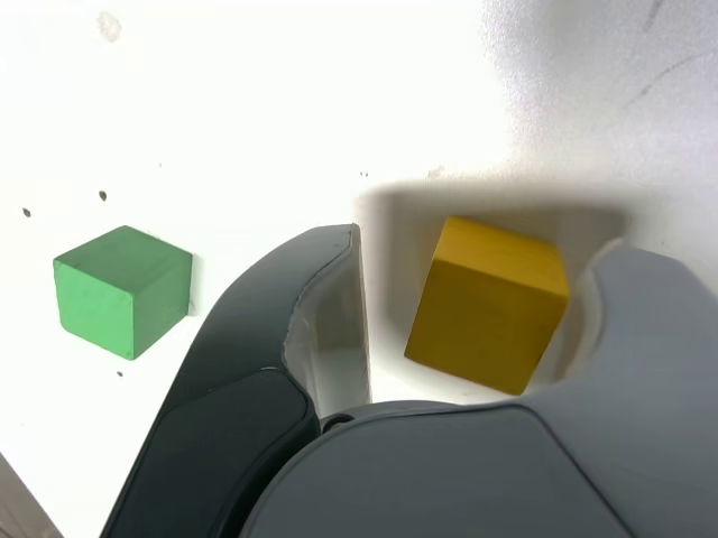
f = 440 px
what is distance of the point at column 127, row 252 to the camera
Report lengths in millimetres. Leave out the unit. 197
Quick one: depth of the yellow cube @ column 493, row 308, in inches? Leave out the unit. 5.2
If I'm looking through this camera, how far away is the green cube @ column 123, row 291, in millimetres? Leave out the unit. 176
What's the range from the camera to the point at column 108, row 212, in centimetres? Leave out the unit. 21.3
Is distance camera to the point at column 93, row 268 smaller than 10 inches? yep
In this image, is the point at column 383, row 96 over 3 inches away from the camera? yep
